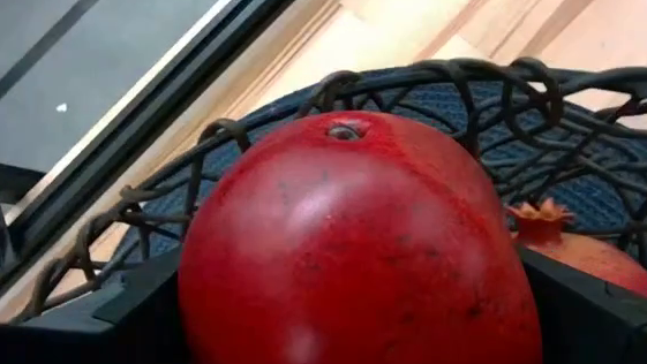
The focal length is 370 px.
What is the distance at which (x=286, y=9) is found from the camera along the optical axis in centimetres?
24.8

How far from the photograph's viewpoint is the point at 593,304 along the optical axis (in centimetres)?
6.5

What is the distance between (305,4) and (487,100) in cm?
13.2

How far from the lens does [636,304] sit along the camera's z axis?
65mm

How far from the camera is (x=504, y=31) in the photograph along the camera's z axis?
217 mm

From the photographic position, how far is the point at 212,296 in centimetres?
6.9

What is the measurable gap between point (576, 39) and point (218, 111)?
21.6 cm

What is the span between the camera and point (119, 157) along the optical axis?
24.3 centimetres

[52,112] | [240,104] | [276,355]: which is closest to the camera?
[276,355]

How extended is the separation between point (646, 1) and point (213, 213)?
26.0cm

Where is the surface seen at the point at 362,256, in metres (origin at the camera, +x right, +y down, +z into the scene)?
(0.007, 0.012, 0.062)

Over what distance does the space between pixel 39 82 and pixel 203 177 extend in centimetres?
161.4

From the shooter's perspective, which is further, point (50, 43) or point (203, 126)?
point (50, 43)

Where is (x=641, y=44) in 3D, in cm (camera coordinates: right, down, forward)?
(17.2, -7.4, 20.0)

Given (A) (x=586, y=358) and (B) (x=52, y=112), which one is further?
(B) (x=52, y=112)

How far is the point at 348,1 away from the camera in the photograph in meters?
0.241

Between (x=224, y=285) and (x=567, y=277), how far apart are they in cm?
6.9

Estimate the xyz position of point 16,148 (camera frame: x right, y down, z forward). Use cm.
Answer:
(-114.8, -12.7, 138.3)

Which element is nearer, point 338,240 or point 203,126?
point 338,240

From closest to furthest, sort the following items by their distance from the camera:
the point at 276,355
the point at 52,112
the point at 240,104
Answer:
the point at 276,355
the point at 240,104
the point at 52,112

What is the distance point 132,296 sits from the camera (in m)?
0.066

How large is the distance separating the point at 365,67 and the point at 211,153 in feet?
0.354

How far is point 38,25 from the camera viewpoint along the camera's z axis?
4.879 feet
